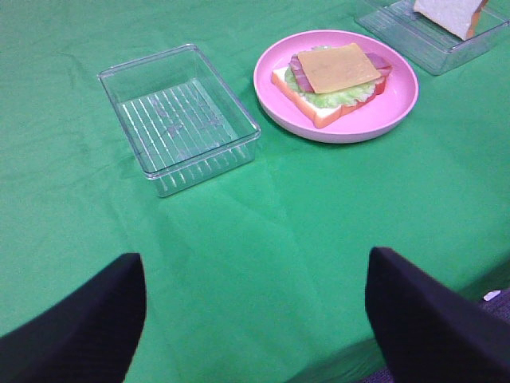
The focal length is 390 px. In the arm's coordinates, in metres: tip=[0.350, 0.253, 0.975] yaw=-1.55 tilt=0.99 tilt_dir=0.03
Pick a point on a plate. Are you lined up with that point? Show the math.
Plate: at (381, 115)
Going straight down, the gripper lands: below the picture
Error right in the picture ≈ 0.166 m
Error up in the picture ≈ 0.312 m
Picture right, in the arm's axes = (cos(yaw), sin(yaw)) = (cos(-1.55), sin(-1.55)) = (0.021, -1.000)
Picture up, in the arm's axes = (-sin(yaw), cos(yaw)) = (1.000, 0.021)
Move = error right × picture right + error up × picture up = 0.166 × (0.021, -1.000) + 0.312 × (1.000, 0.021) = (0.315, -0.159) m
New position = tip + move = (0.350, 0.253) + (0.315, -0.159) = (0.665, 0.094) m
Distance to move = √(0.315² + (-0.159)²) = 0.353 m
Lined up (within 0.02 m)? 0.353 ≥ 0.02, so no
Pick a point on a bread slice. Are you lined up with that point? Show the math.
Bread slice: at (321, 116)
Going straight down, the gripper lands: below the picture
Error right in the picture ≈ 0.086 m
Error up in the picture ≈ 0.294 m
Picture right, in the arm's axes = (cos(yaw), sin(yaw)) = (cos(-1.55), sin(-1.55)) = (0.021, -1.000)
Picture up, in the arm's axes = (-sin(yaw), cos(yaw)) = (1.000, 0.021)
Move = error right × picture right + error up × picture up = 0.086 × (0.021, -1.000) + 0.294 × (1.000, 0.021) = (0.296, -0.080) m
New position = tip + move = (0.350, 0.253) + (0.296, -0.080) = (0.646, 0.173) m
Distance to move = √(0.296² + (-0.080)²) = 0.307 m
Lined up (within 0.02 m)? 0.307 ≥ 0.02, so no
